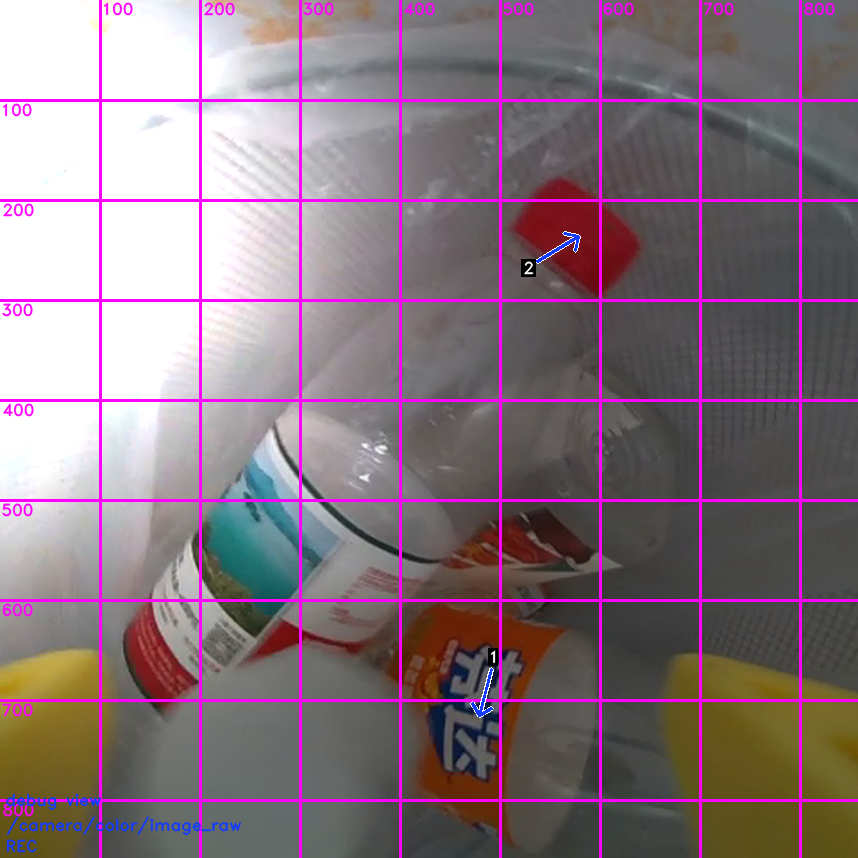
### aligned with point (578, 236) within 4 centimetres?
no

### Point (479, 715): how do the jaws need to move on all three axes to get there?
2.9 centimetres right, 10.3 centimetres down and 8.5 centimetres forward in the hand's frame.

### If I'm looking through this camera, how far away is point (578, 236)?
I'd estimate 17.4 centimetres.

